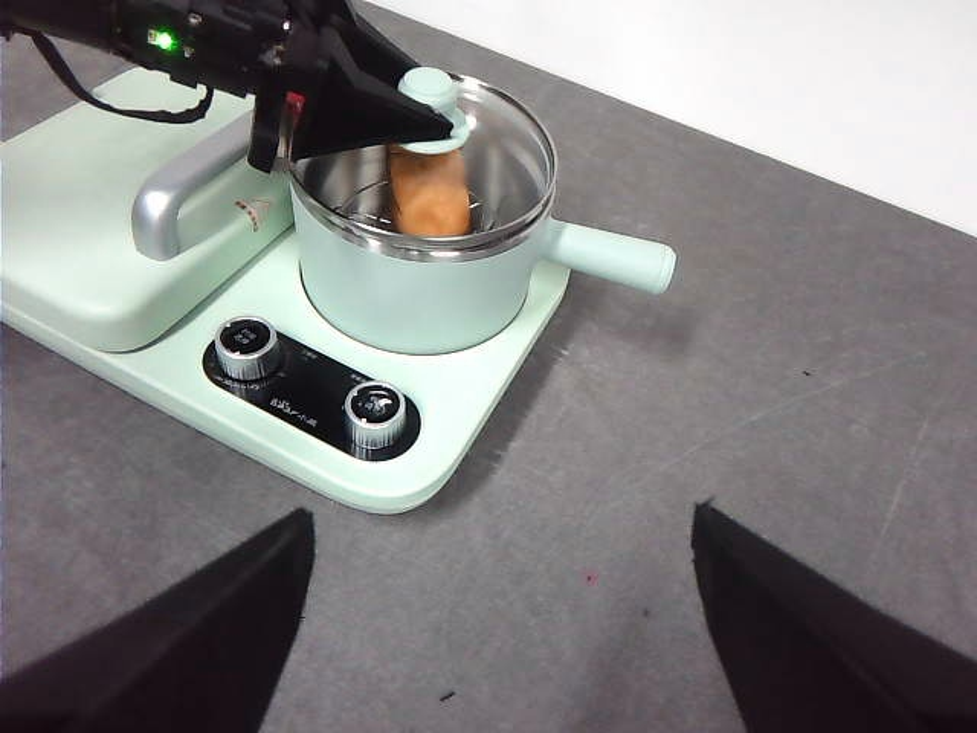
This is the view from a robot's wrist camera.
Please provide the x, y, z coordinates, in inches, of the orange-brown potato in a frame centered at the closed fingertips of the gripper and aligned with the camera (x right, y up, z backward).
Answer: (-1.7, 5.3, -10.9)
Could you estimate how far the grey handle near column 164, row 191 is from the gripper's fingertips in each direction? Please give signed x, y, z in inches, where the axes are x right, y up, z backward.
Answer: (-7.3, 4.9, -10.1)
